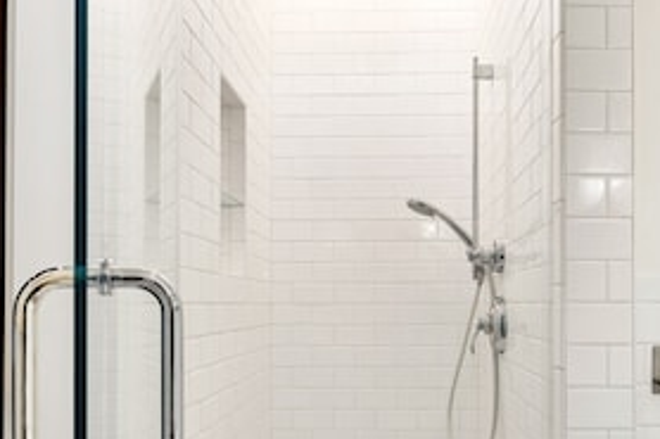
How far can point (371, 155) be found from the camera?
2.84 m

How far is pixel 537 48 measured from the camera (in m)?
1.62

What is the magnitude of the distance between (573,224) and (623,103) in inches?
9.3

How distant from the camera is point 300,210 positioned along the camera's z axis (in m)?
2.85

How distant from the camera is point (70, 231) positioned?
135cm

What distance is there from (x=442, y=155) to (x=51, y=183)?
5.74 feet

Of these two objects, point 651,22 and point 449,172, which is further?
point 449,172

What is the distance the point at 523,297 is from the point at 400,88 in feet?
4.00

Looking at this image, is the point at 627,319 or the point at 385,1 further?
the point at 385,1

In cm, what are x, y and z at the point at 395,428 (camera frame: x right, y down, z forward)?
(24, 76, 271)

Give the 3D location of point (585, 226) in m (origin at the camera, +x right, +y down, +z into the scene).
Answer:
(0.46, 0.01, 1.37)

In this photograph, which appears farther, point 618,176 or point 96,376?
point 618,176

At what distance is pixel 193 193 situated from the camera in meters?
1.83

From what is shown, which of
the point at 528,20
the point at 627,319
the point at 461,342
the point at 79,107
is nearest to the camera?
the point at 79,107

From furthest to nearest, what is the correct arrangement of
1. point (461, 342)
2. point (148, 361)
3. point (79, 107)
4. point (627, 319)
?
point (461, 342), point (627, 319), point (148, 361), point (79, 107)

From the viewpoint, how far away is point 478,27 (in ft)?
9.12

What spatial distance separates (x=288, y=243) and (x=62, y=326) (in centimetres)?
158

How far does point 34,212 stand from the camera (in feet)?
4.09

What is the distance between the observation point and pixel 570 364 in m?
1.35

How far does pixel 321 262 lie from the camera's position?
111 inches

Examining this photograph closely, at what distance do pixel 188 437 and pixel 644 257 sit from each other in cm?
104

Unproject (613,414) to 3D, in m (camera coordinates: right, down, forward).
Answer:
(0.51, 0.35, 1.33)

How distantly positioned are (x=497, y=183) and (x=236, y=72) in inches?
33.2
